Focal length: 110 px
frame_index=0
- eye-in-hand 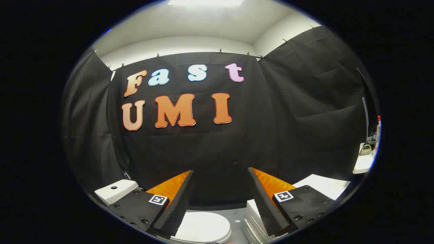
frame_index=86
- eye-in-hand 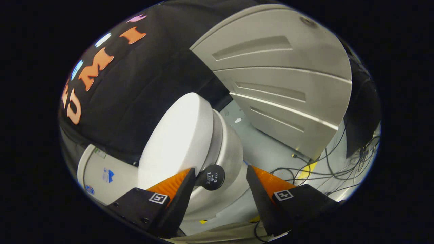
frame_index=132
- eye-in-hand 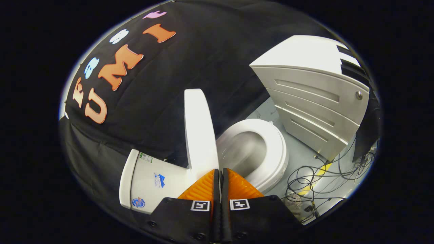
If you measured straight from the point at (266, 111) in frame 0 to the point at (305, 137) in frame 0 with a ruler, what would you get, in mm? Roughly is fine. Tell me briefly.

Looks like 517 mm.

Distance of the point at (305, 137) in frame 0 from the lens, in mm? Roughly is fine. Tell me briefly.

Roughly 818 mm.

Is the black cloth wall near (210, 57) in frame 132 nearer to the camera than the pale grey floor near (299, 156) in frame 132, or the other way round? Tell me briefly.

I'd say the pale grey floor.

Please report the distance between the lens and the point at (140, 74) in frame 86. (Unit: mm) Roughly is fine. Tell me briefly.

514 mm, roughly.

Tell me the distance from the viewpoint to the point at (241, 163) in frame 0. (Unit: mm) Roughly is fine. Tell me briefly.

That's 1019 mm.

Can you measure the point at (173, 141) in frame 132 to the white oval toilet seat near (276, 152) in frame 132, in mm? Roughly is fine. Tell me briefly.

Close to 1067 mm.

